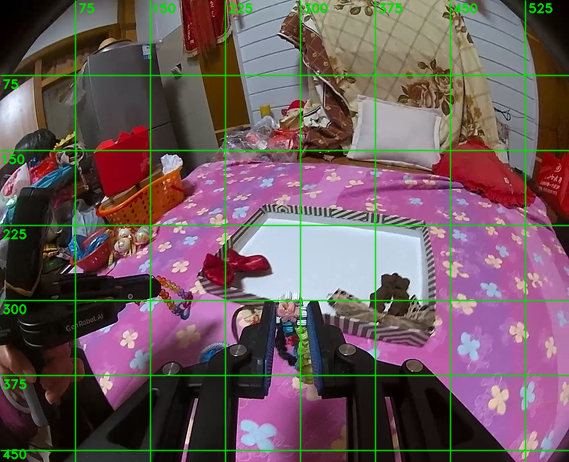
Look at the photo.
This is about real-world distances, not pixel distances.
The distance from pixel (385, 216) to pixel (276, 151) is 28.4 inches.
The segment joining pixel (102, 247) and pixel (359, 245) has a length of 24.0 inches.
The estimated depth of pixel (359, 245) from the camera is 14.4 inches.
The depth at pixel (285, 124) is 39.6 inches.
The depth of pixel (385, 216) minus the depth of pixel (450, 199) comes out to -3.7 inches.
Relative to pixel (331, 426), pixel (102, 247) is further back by 10.4 inches.
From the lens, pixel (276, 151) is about 36.4 inches away.
